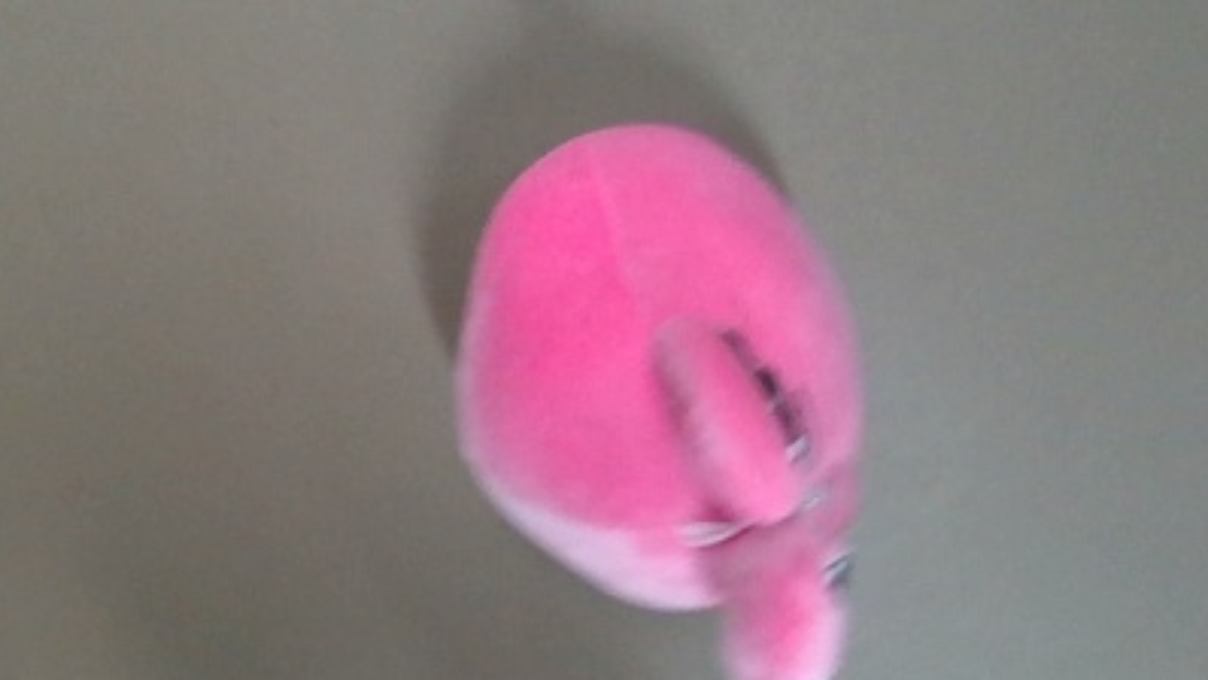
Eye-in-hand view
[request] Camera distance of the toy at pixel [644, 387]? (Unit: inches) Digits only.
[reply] 14.7
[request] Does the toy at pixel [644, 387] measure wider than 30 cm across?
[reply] no
